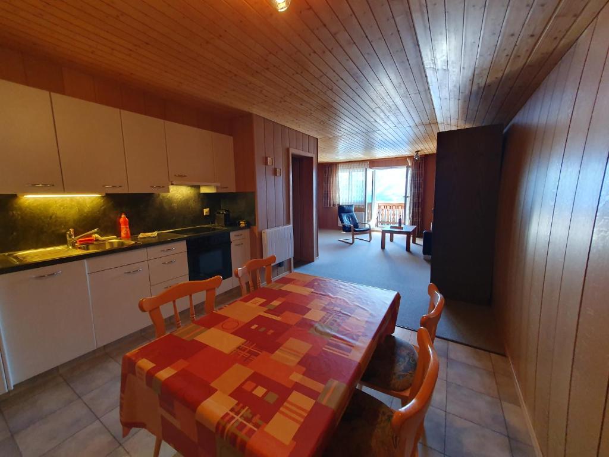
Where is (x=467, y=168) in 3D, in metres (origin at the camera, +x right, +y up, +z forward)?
(1.90, 0.70, 2.78)

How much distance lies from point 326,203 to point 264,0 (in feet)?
23.9

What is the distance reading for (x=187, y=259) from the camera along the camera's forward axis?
103 inches

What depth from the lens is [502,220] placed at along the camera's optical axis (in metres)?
2.47

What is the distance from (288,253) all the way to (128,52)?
298 centimetres

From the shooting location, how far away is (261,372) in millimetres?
867

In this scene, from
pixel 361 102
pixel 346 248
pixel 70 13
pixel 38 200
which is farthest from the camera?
pixel 346 248

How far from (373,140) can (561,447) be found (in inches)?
181

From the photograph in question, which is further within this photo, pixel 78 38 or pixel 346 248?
pixel 346 248

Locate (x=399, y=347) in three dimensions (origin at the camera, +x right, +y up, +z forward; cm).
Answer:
(56, -70, 140)

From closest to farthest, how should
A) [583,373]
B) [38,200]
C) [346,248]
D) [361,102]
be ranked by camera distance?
[583,373] → [38,200] → [361,102] → [346,248]

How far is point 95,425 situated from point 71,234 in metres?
1.58

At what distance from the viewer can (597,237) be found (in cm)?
94

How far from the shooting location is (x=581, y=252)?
3.42ft

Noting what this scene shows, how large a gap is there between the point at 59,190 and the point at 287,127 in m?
2.80

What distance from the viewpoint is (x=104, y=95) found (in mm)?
2229

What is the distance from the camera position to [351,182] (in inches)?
315

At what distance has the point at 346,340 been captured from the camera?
1058 millimetres

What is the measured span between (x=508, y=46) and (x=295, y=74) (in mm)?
1491

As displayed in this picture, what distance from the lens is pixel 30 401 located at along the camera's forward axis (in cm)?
161

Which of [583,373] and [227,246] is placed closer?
[583,373]

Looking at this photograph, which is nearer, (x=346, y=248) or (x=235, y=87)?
(x=235, y=87)

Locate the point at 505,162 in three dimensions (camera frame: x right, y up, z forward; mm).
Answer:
(2154, 703, 2559)
